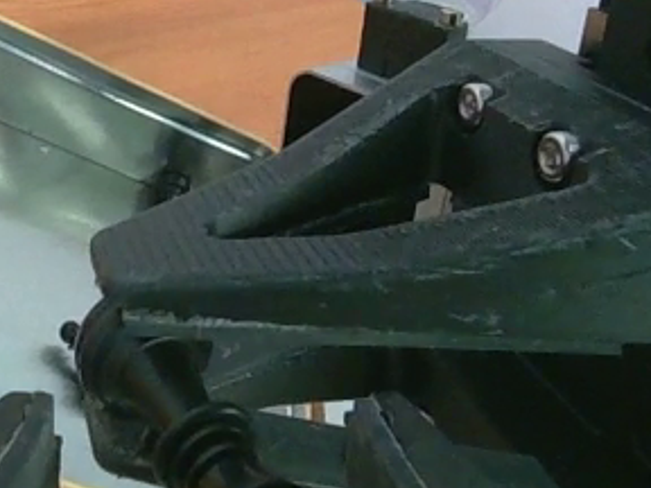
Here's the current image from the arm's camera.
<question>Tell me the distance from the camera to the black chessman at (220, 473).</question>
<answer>Around 10.1cm.</answer>
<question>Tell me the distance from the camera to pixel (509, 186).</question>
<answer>Around 13.3cm.</answer>
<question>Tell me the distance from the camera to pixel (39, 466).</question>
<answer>Around 7.7cm.</answer>
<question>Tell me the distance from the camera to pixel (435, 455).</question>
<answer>Around 7.8cm.</answer>
